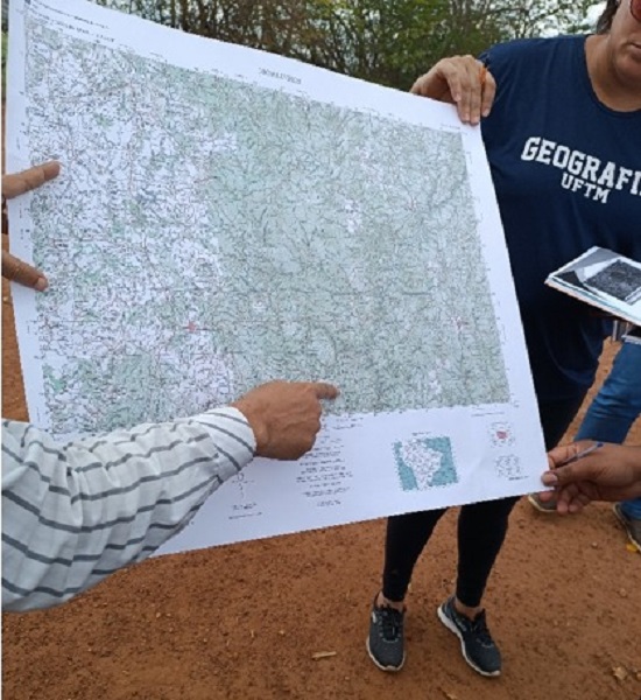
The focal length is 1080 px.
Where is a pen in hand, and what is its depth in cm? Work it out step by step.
Pixel: (582, 454)
Edge pixels: (557, 466), (603, 443)
Apparent size = sqrt((603 - 557)^2 + (466 - 443)^2) = 51 px
Real size: about 8.1 cm
Distance = focal length * real size / apparent size = 1080 * 8.1 / 51 = 171.5 cm
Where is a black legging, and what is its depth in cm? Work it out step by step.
Pixel: (471, 529)
Edge pixels: (389, 599), (580, 403)
Apparent size = sqrt((580 - 389)^2 + (599 - 403)^2) = 274 px
Real size: about 52.5 cm
Distance = focal length * real size / apparent size = 1080 * 52.5 / 274 = 206.9 cm
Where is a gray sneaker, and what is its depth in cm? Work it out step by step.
Pixel: (472, 638)
Edge pixels: (445, 601), (499, 674)
Apparent size = sqrt((499 - 445)^2 + (674 - 601)^2) = 91 px
Real size: about 18.8 cm
Distance = focal length * real size / apparent size = 1080 * 18.8 / 91 = 223.1 cm
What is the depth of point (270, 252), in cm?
153.9
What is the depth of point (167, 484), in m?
1.295
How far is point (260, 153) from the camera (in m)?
1.549
